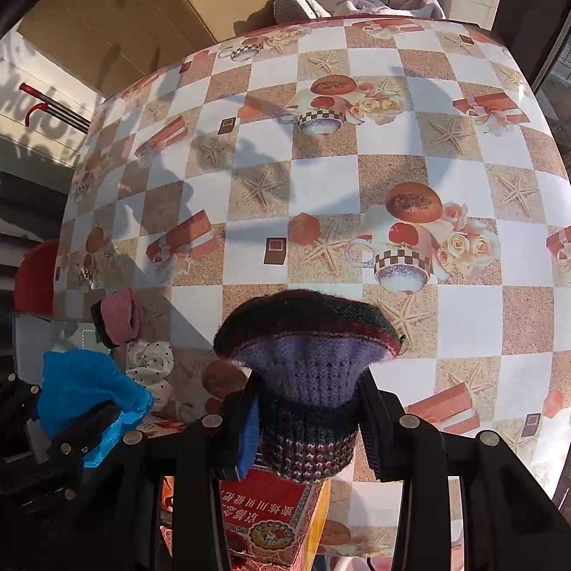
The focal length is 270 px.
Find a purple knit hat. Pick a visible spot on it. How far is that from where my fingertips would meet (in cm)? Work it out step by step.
Where the fingertips would meet: pixel (313, 374), depth ≈ 12.9 cm
Purple knit hat: pixel (308, 352), depth ≈ 8.4 cm
Forward = object depth − fingertip depth = 8.4 − 12.9 = -4.5 cm
Right of the fingertips ≈ -0.2 cm
Down from the fingertips ≈ -2.0 cm
Straight-line distance = √(forward² + right² + down²) = √((-4.5)² + (-0.2)² + (-2.0)²) = 4.9 cm
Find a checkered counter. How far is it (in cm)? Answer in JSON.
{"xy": [326, 189], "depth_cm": 23.7}
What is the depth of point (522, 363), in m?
0.19
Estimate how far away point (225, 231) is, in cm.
25.5
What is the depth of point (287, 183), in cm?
24.5
